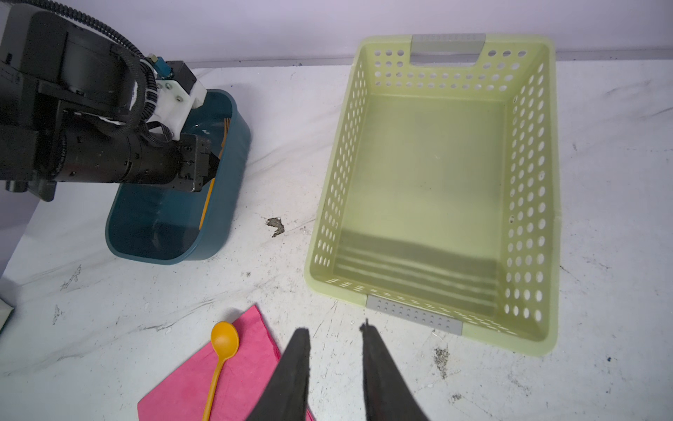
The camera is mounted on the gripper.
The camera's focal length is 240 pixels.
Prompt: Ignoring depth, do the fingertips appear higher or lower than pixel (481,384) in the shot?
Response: higher

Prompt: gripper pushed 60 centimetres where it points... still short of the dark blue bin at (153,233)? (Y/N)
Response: N

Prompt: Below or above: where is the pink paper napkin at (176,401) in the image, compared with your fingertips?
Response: below

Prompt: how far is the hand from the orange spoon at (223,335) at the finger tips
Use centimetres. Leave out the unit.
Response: 27.0

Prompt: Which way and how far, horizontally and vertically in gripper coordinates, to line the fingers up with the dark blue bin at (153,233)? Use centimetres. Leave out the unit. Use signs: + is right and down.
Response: [-28.2, +12.1]

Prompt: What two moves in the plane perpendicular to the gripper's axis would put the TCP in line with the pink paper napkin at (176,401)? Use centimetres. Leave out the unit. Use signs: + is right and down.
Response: [-19.7, +25.9]

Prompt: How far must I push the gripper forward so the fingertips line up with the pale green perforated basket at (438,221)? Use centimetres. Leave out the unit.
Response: 19.2

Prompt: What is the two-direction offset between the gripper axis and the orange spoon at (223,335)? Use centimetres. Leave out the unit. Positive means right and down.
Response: [-13.6, +18.8]

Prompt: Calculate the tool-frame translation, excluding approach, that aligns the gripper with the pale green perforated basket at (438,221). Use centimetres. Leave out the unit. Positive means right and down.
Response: [+13.6, +6.4]

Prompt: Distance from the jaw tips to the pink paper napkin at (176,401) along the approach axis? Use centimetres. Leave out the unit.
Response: 10.3

